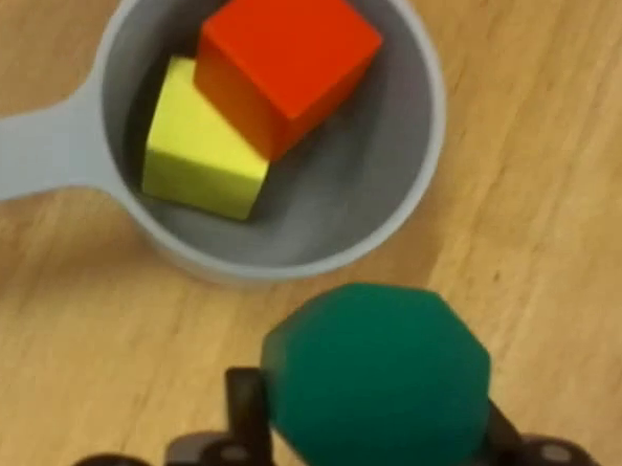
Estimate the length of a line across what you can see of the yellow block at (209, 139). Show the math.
Physical size ≈ 3.0 cm
Endpoints: (151, 122), (258, 153)
Apparent size = √((258 - 151)² + (153 - 122)²) = 111 px
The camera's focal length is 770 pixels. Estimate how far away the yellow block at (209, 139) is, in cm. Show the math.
Distance from the camera = focal length · physical size / apparent size = 770 · 3.0 / 111 = 20.8 cm
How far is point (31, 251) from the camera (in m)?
0.239
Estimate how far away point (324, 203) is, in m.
0.243
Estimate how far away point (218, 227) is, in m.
0.242
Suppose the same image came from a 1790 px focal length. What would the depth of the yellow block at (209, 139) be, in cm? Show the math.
Distance from the camera = focal length · physical size / apparent size = 1790 · 3.0 / 111 = 48.4 cm
